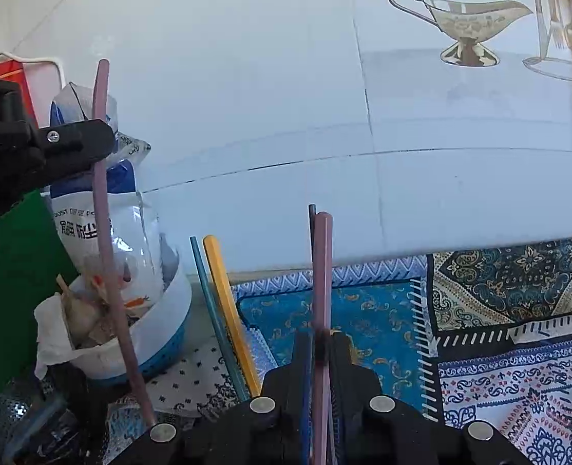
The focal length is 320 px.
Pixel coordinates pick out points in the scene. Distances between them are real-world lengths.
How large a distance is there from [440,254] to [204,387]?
0.28 m

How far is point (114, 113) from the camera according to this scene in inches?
10.02

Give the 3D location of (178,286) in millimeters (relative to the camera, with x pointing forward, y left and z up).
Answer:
(315, 113, -55)

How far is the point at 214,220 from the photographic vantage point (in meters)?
0.36

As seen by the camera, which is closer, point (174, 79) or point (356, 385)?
point (356, 385)

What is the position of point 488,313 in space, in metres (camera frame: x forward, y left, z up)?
(0.289, -0.223, -0.085)

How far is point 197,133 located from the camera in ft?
1.01

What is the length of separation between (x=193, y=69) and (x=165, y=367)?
0.31m

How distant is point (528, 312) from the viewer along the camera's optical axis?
0.27 meters

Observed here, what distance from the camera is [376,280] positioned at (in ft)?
1.08

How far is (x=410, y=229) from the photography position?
1.022ft

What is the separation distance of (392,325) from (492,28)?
0.32 meters

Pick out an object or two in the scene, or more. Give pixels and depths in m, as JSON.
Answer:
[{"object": "pink chopstick", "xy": [322, 285], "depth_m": 0.123}]

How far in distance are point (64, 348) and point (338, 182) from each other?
319 millimetres

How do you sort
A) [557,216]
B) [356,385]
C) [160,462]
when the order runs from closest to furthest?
[160,462], [356,385], [557,216]

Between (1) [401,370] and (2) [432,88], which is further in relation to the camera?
(1) [401,370]

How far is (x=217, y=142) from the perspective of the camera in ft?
1.01

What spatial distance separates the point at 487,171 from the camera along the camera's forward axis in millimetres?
259
